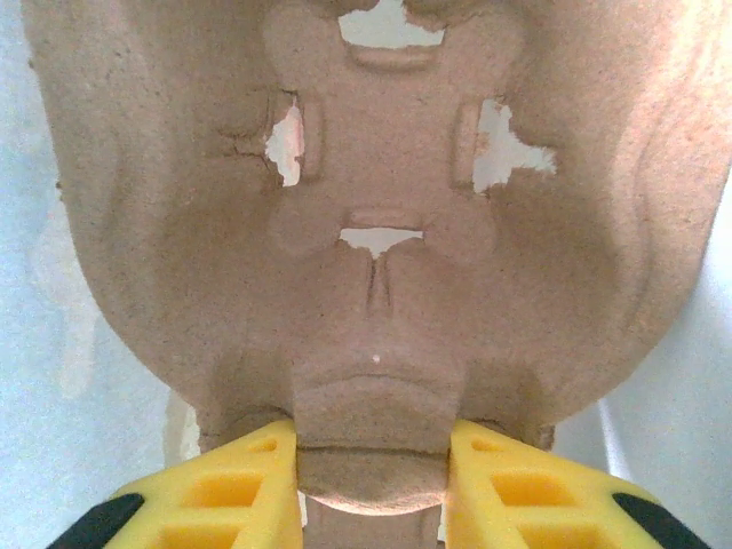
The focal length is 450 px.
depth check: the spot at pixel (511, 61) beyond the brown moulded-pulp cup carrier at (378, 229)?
No.

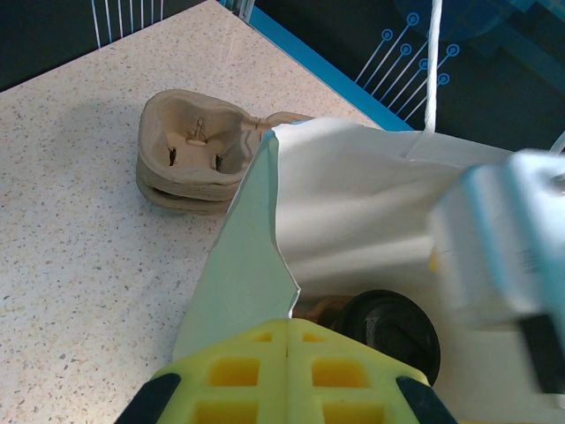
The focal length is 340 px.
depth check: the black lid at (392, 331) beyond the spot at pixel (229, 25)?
No.

